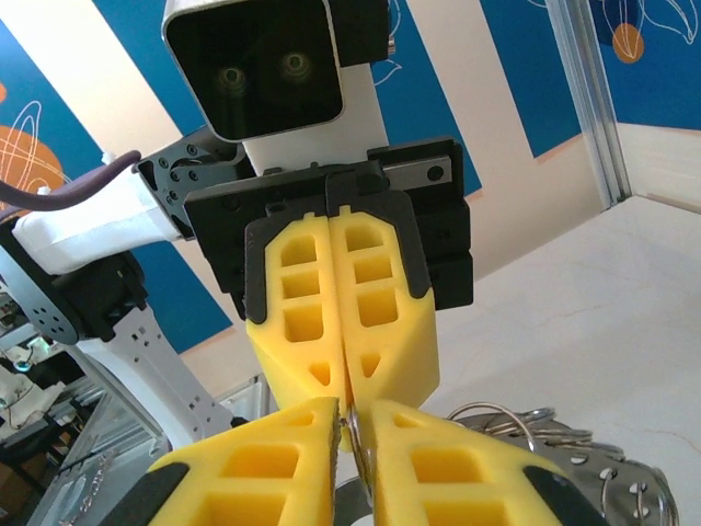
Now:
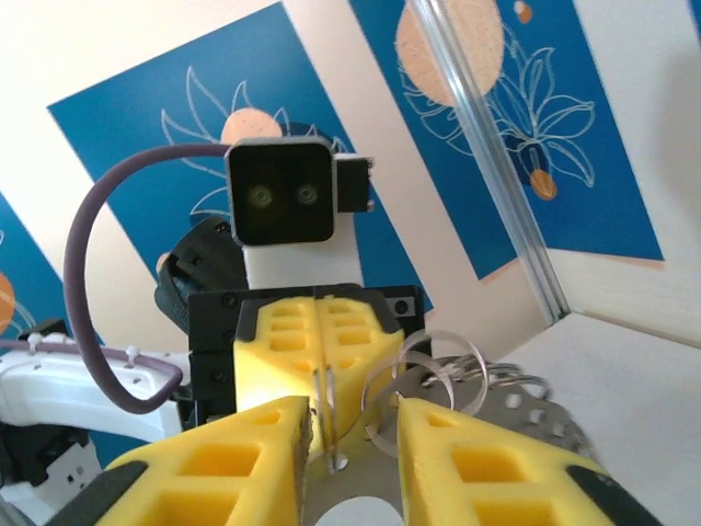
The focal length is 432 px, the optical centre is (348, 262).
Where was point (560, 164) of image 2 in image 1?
[655, 15]
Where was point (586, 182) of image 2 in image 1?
[686, 37]
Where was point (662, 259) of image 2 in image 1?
out of view
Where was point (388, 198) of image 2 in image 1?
[441, 62]
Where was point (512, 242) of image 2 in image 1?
[577, 116]
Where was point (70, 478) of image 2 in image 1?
[135, 336]
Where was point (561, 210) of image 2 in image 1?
[643, 76]
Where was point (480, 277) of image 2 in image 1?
[536, 155]
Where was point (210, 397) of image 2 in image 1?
moved
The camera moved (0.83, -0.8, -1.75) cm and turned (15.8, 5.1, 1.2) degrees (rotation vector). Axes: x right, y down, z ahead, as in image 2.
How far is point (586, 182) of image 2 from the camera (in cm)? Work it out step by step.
Same point in image 1: (686, 37)
Lens distortion: small
Corrected for the turn = (686, 37) rotated by (-15.8, -5.1, -1.2) degrees = (598, 175)
Parallax in x = 598 - 586 = 12 px
Pixels from centre = 598 - 348 = 250 px
Depth = (focal length · move right - pixels from centre · move ahead) / parallax = (432 · 0.83 - 250 · (-1.75)) / 12 = (358.56 - (-437.5)) / 12 = 796.06 / 12 = 66.3 cm
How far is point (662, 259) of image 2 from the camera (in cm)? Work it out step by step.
Same point in image 1: out of view, so can't triangulate
Depth by eye ≈ 60.4 cm
